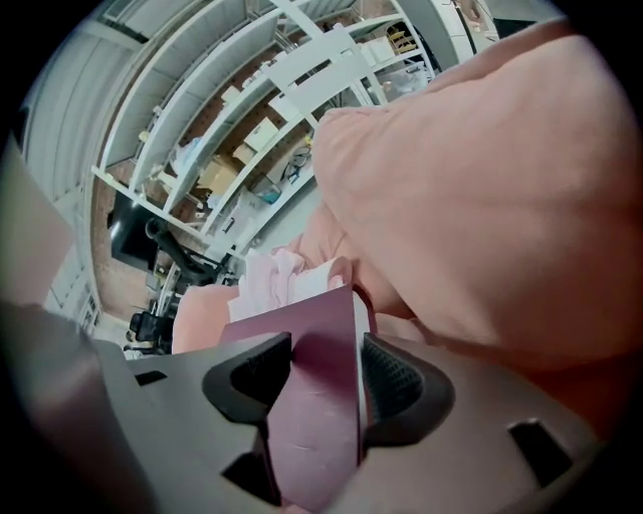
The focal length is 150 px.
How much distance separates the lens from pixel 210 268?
1.366m

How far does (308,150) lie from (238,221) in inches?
42.29

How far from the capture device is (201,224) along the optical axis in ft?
4.542

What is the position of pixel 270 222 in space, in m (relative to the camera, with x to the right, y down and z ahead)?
(-0.658, -0.411, 1.739)

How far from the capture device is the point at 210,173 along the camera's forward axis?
3.288ft

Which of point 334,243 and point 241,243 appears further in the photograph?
point 241,243

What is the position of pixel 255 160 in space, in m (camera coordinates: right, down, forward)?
(-0.591, -0.820, 1.089)

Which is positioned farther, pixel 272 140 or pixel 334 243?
pixel 272 140

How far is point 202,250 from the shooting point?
2096mm

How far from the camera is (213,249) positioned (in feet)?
7.108

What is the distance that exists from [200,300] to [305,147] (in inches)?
72.94

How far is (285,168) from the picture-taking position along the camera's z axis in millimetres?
1661

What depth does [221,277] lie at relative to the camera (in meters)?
1.876

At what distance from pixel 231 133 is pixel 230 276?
5.876 ft

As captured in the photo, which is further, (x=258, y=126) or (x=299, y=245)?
(x=258, y=126)

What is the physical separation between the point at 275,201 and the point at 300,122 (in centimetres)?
104.6

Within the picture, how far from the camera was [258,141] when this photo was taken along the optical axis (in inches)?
38.19
